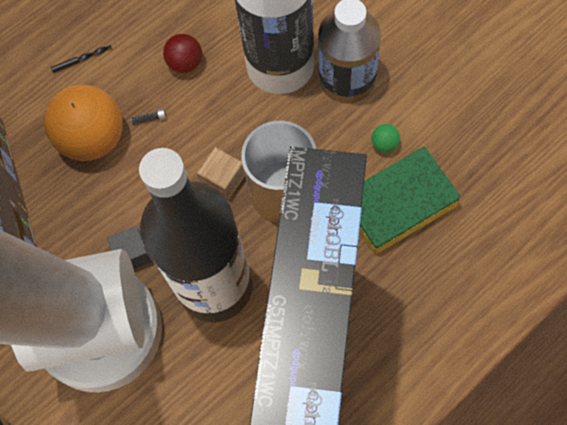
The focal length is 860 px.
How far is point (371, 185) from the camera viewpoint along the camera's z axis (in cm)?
87.4

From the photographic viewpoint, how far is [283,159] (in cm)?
90.8

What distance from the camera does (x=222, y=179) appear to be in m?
0.876

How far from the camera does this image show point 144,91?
955 millimetres

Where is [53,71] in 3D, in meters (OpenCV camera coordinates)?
(-0.255, -0.157, 0.963)

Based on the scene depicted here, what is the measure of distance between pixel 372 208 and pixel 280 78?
17.4 cm

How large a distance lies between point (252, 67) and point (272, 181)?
0.407ft

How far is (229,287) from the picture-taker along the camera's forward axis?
772mm

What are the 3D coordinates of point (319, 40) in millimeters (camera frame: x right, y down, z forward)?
(36, -174, 864)

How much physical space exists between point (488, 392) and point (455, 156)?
0.698 m

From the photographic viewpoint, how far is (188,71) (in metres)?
0.941

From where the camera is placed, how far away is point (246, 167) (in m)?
0.813

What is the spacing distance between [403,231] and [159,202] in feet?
1.045

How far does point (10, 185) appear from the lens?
87.6cm

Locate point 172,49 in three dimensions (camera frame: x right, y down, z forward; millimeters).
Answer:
(-119, -175, 925)

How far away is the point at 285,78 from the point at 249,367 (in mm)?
305

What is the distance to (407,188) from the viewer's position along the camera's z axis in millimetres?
871

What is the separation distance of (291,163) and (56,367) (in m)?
0.355
